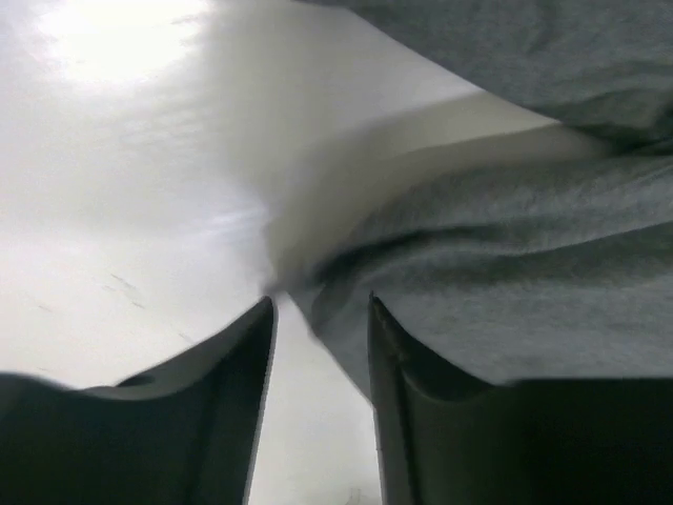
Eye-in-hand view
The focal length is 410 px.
How far off is the grey fabric located at column 505, row 285 from whoever took this picture?
(A) 176 mm (B) 270 mm
A
I'm wondering how far the spot at pixel column 666, row 295 is from the grey fabric located at column 505, row 285.
(A) 76 mm (B) 41 mm
A
Could you estimate how far the spot at pixel column 545, row 342 is from the camera?
(A) 417 mm (B) 836 mm (C) 207 mm
C
Report the depth value at the spot at pixel column 156, row 34.
(A) 180 mm (B) 128 mm
B
Need the farther of the spot at pixel column 666, row 295 and the spot at pixel column 381, row 94 from the camera.
(A) the spot at pixel column 666, row 295 (B) the spot at pixel column 381, row 94
A
Camera-wise, the spot at pixel column 400, row 399 or the spot at pixel column 155, row 224, which is closer?
(A) the spot at pixel column 400, row 399 (B) the spot at pixel column 155, row 224
A
I'm wondering how far the spot at pixel column 155, row 224 is from the spot at pixel column 156, row 34.
(A) 338 mm (B) 71 mm (C) 155 mm
B
